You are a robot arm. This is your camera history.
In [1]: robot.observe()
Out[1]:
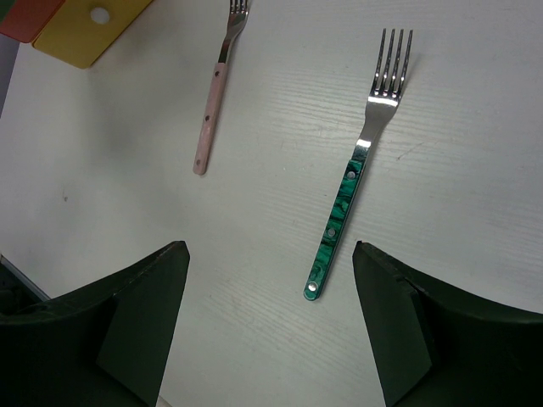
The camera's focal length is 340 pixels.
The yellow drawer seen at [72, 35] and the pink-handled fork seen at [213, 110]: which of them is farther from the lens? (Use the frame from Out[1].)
The yellow drawer.
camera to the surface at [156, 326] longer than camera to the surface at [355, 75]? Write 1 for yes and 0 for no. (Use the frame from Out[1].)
0
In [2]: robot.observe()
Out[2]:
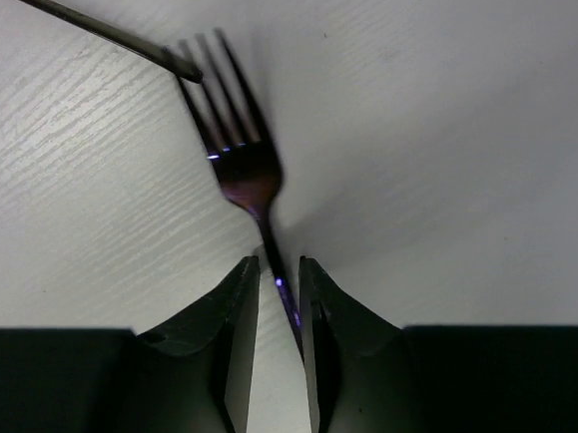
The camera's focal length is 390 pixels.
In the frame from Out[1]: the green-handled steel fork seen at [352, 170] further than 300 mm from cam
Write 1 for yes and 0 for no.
0
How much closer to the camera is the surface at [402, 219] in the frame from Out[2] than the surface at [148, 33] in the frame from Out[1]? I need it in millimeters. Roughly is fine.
274 mm.
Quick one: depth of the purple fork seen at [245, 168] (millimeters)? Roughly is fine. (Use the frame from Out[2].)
137 mm.
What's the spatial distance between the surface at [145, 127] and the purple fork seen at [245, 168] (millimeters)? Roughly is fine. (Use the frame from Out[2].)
37 mm.
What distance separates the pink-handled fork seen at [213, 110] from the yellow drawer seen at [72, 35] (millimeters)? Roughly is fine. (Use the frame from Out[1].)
245 mm.
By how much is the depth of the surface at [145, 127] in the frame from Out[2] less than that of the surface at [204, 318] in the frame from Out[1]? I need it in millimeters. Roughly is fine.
190 mm.
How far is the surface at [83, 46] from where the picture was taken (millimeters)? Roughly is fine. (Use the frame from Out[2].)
123 mm.
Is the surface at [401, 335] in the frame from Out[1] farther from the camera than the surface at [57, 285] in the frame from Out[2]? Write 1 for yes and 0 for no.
0
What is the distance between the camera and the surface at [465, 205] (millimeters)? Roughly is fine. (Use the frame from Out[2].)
144 mm.
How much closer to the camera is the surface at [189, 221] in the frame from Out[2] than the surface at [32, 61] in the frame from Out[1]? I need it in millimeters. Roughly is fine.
434 mm.
